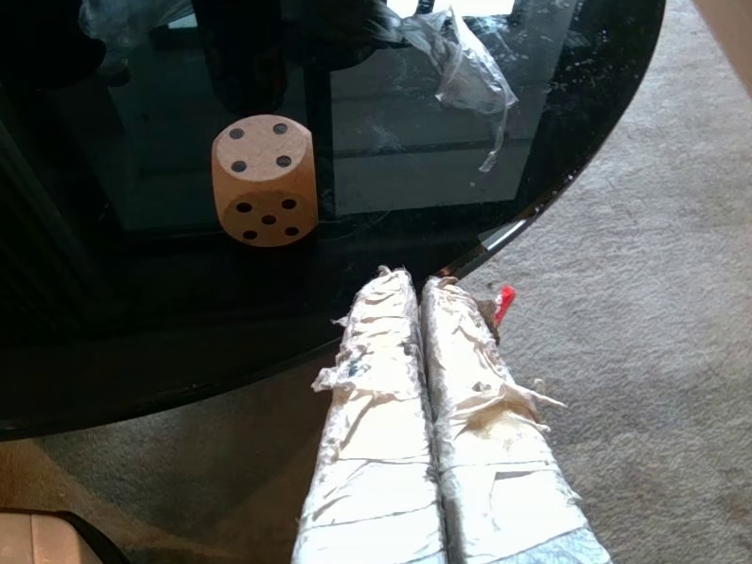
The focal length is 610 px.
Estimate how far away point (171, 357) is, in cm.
29.6
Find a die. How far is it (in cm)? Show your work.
Pixel: (263, 167)
Edge pixels: (258, 115), (269, 246)
Size in pixels = sqrt((269 - 258)**2 + (246 - 115)**2) = 131 px
Actual size ~ 6.5 cm
Distance from the camera = focal length * actual size / size in pixels = 610 * 6.5 / 131 = 30.3 cm
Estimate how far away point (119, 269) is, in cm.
32.0
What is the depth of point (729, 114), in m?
1.003
